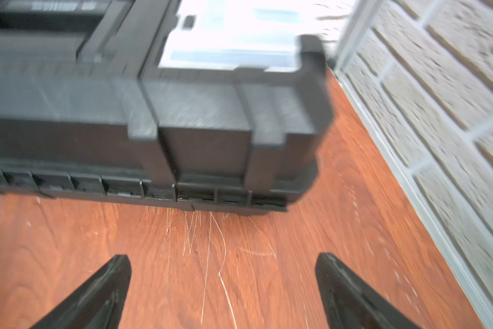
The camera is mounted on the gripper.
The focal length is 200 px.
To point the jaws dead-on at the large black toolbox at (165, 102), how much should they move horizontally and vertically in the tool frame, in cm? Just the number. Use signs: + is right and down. -3.7, -6.1
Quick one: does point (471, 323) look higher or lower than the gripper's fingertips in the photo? lower
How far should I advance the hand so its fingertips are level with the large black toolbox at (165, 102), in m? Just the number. 0.054
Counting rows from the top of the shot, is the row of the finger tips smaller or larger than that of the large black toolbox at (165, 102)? larger
